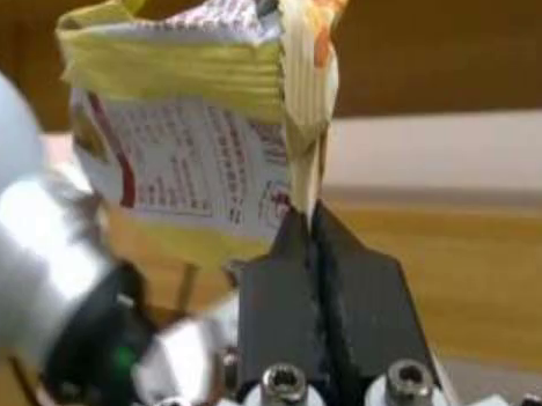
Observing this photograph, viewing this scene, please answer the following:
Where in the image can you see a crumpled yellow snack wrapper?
(200, 132)

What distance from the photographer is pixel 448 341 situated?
1.465 ft

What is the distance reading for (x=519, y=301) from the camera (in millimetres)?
419

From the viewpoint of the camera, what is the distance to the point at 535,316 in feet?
1.358

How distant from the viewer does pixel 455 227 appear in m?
0.437
